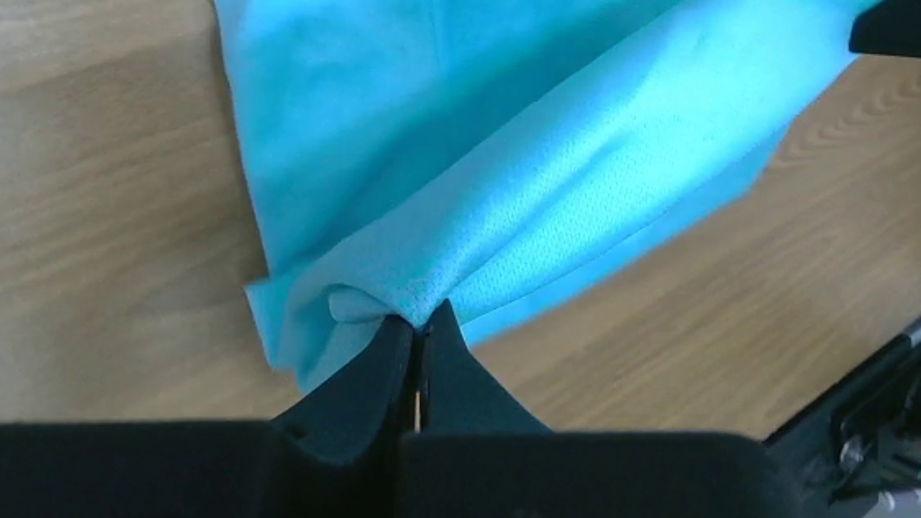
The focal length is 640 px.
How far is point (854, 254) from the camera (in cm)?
43.8
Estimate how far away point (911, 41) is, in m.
0.21
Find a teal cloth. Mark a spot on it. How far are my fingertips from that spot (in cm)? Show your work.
Where the fingertips would meet: pixel (422, 308), depth: about 14.9 cm
Teal cloth: pixel (490, 95), depth: about 26.4 cm
Ahead = object depth - fingertip depth = 26.4 - 14.9 = 11.5 cm
Right of the fingertips: about 2.3 cm
Down from the fingertips: about -7.3 cm
Distance = sqrt(ahead^2 + right^2 + down^2) = sqrt(11.5^2 + 2.3^2 + (-7.3)^2) = 13.8 cm
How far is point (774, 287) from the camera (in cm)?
39.8
